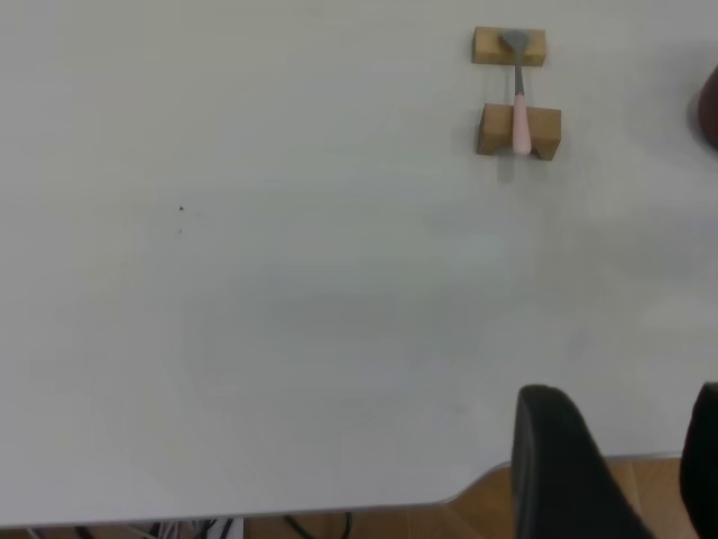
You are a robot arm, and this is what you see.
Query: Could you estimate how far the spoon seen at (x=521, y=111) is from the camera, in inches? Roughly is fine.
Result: 21
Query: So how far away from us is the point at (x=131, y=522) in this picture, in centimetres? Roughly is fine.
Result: 45
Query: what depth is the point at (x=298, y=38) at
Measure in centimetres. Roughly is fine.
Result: 62
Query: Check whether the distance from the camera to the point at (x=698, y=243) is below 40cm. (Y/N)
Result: N
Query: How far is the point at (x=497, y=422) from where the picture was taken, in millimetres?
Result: 470
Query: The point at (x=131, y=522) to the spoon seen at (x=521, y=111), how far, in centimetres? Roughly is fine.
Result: 41
